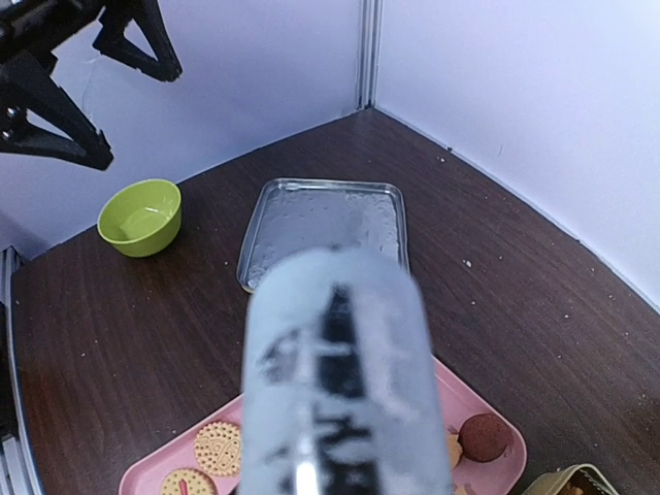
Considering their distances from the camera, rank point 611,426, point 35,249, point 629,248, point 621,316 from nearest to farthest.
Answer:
1. point 611,426
2. point 621,316
3. point 629,248
4. point 35,249

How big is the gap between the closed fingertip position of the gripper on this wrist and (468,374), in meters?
0.26

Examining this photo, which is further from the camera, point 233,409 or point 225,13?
point 225,13

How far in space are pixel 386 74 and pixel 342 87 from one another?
0.293 ft

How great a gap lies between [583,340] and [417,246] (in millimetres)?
232

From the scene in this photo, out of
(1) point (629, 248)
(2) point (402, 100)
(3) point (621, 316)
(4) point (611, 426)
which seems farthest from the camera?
(2) point (402, 100)

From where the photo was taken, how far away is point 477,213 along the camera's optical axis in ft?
1.49

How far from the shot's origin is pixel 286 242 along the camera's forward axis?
1.336 ft

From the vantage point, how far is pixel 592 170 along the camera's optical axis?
38.8 centimetres

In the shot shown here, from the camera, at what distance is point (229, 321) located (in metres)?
0.34

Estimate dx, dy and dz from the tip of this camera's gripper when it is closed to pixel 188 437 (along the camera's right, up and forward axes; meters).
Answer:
(-0.127, -0.109, 0.157)

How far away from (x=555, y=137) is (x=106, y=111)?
634 mm

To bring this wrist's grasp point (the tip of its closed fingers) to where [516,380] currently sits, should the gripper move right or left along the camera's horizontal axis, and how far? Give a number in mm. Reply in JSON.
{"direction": "right", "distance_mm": 177}

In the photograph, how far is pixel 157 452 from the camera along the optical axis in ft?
0.77

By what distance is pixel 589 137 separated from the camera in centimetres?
37.1

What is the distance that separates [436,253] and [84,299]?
43.3 centimetres

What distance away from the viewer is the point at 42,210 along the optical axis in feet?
1.29

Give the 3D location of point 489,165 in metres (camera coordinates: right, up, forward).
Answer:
(0.259, 0.134, 0.542)

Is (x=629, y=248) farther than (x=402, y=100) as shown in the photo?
No

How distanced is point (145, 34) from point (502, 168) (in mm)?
526

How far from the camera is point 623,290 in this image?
366 millimetres

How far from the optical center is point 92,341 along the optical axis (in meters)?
0.31

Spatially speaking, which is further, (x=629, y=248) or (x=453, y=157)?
(x=453, y=157)

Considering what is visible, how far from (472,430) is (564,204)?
374 millimetres

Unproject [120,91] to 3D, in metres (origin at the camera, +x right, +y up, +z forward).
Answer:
(-0.298, 0.213, 0.389)

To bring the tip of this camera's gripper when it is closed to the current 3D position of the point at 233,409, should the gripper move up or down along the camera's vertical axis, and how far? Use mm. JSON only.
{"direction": "down", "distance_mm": 89}

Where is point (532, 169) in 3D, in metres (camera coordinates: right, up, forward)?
(0.304, 0.116, 0.473)
